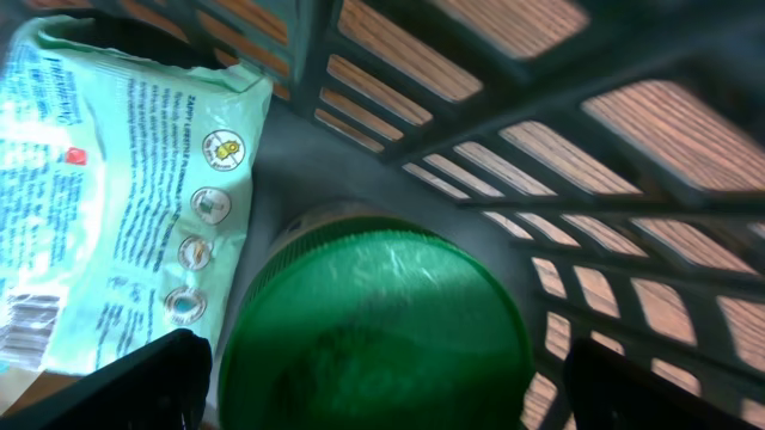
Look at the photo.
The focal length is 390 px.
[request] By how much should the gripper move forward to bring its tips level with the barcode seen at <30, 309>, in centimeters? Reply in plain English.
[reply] In the pointing direction, the distance still to close between the jaws and the barcode seen at <30, 309> is 2.7 centimeters.
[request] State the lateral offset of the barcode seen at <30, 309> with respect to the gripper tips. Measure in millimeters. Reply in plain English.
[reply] The side-to-side move that centers the gripper on the barcode seen at <30, 309> is 113 millimeters to the left.
